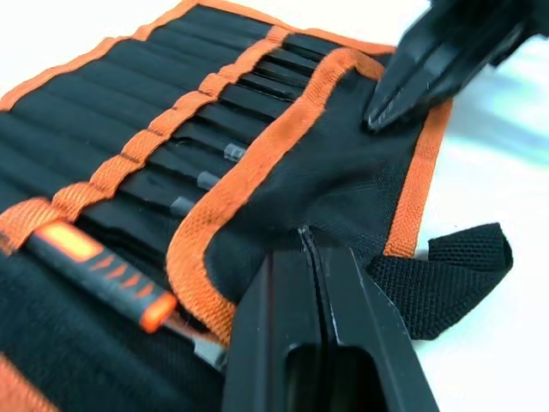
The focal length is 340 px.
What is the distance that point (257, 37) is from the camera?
0.607 feet

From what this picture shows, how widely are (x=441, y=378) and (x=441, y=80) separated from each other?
109mm

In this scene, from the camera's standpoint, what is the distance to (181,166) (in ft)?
0.40

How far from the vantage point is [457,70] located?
0.442ft

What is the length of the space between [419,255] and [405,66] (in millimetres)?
81

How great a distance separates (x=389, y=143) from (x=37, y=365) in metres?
0.13

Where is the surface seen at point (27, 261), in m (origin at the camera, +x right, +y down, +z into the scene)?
(-0.063, 0.015, 0.086)

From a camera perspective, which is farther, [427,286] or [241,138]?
[241,138]

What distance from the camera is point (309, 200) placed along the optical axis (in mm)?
111

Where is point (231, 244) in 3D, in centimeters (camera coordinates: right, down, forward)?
(-1.2, 1.1, 9.6)

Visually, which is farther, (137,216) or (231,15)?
(231,15)

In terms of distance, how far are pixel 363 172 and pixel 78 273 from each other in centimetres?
9.4

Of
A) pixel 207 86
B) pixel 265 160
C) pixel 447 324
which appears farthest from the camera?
pixel 207 86

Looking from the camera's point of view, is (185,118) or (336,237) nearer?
(336,237)

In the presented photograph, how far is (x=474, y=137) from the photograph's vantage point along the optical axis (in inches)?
5.80

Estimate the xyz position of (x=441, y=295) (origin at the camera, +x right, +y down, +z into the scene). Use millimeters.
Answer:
(44, 24, 88)

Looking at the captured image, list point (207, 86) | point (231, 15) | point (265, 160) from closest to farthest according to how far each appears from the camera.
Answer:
1. point (265, 160)
2. point (207, 86)
3. point (231, 15)

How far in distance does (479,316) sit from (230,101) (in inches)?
4.86

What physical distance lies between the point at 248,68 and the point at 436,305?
0.437ft

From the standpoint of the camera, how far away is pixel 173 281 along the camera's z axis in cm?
8.6

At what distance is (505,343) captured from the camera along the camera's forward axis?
0.320 ft

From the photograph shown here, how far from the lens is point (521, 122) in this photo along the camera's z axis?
6.10 inches

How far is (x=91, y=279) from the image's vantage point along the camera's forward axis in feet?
0.28
